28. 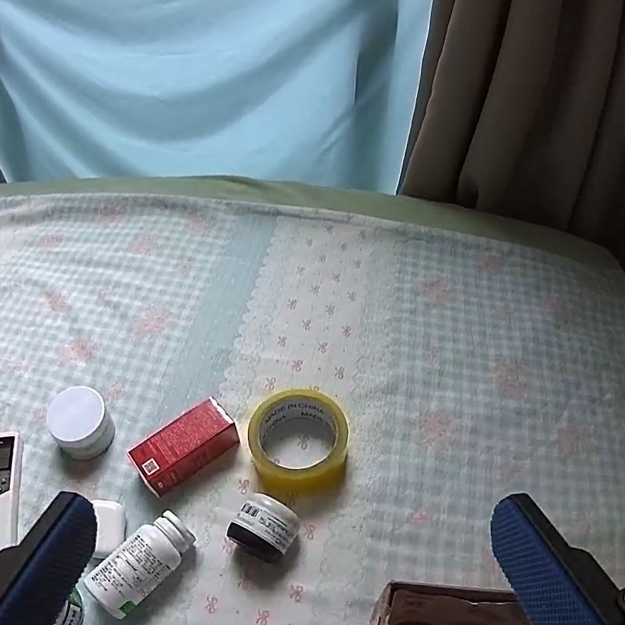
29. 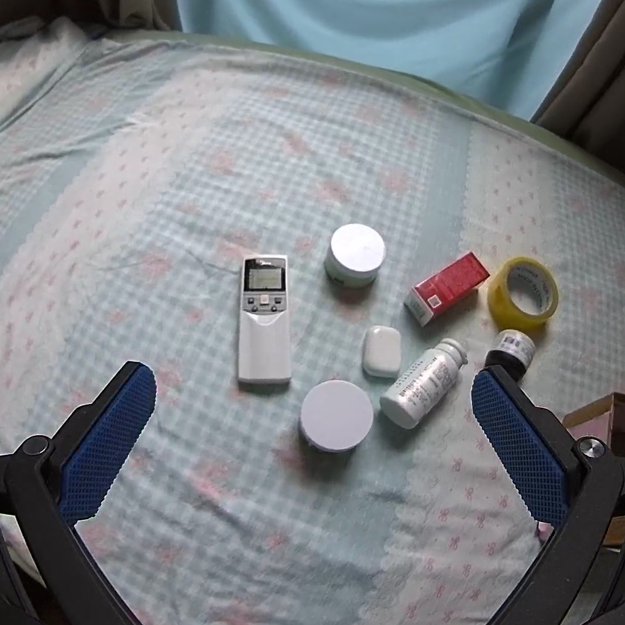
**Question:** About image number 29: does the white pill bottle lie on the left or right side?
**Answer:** right

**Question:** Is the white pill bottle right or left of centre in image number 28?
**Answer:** left

